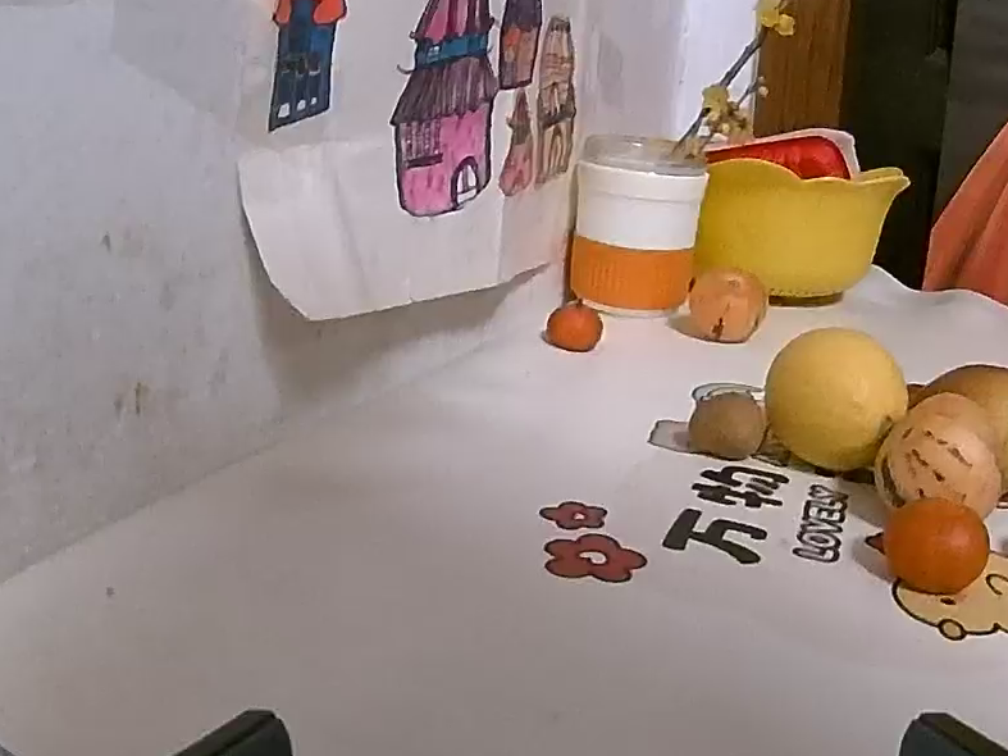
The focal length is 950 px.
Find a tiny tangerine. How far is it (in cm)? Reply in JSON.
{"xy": [939, 547], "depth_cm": 27.4}
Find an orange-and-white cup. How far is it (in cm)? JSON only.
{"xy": [639, 200], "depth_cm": 55.3}
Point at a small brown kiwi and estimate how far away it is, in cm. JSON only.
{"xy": [725, 426], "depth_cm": 36.7}
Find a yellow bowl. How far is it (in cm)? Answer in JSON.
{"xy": [803, 235], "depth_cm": 61.7}
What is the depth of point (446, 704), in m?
0.213
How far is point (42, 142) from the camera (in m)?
0.213
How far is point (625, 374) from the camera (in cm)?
46.8
